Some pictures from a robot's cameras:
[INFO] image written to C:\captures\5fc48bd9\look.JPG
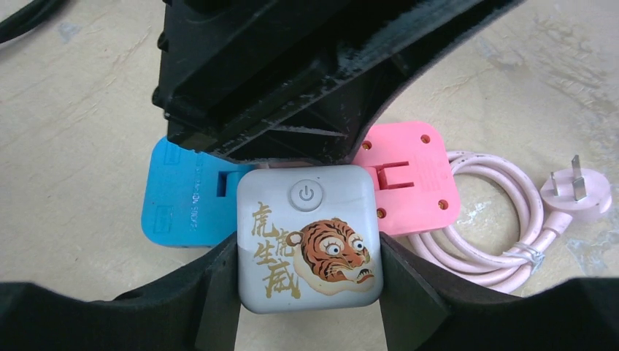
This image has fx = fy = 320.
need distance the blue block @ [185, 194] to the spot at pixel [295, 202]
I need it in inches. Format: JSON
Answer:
{"value_in": 3.0}
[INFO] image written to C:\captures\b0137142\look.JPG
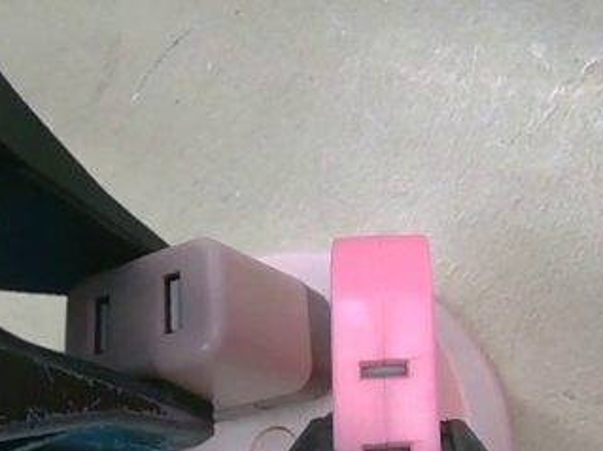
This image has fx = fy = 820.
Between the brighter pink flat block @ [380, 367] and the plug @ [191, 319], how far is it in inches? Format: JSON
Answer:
{"value_in": 1.8}
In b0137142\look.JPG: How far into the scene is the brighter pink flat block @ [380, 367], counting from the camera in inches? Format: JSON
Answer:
{"value_in": 4.9}
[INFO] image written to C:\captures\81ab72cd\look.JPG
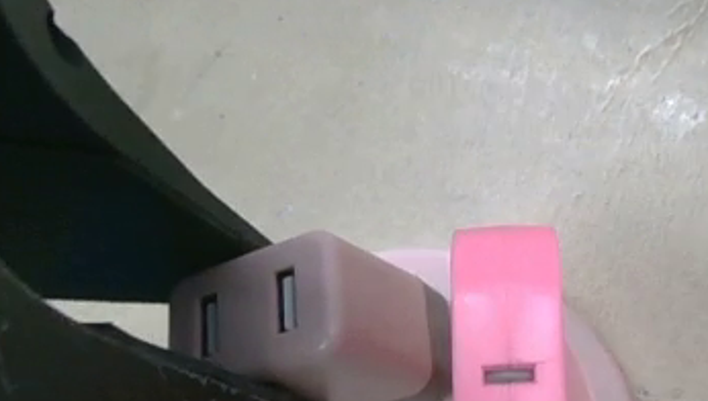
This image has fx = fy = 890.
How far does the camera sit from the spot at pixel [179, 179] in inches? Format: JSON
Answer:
{"value_in": 6.4}
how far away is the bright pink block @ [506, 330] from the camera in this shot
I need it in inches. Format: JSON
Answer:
{"value_in": 4.9}
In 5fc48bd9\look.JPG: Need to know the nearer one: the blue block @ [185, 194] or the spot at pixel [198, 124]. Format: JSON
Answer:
{"value": "spot at pixel [198, 124]"}
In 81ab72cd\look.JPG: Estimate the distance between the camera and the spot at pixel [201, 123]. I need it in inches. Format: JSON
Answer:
{"value_in": 11.5}
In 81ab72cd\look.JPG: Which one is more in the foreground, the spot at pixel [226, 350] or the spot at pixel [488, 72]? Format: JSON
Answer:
{"value": "spot at pixel [226, 350]"}
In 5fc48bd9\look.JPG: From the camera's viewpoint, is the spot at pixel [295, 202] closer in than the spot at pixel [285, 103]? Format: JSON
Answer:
{"value": false}
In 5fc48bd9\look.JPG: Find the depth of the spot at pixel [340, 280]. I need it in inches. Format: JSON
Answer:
{"value_in": 4.6}
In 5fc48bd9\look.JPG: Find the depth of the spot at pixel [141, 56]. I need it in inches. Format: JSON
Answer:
{"value_in": 9.4}
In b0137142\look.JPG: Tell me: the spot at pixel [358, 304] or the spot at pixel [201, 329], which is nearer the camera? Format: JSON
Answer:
{"value": "spot at pixel [358, 304]"}
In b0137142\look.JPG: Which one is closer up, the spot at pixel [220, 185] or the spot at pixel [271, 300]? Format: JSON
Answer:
{"value": "spot at pixel [271, 300]"}
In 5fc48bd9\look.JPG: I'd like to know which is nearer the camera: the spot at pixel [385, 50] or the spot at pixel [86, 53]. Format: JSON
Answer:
{"value": "spot at pixel [385, 50]"}
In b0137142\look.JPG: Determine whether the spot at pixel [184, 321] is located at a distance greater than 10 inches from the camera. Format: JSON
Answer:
{"value": false}
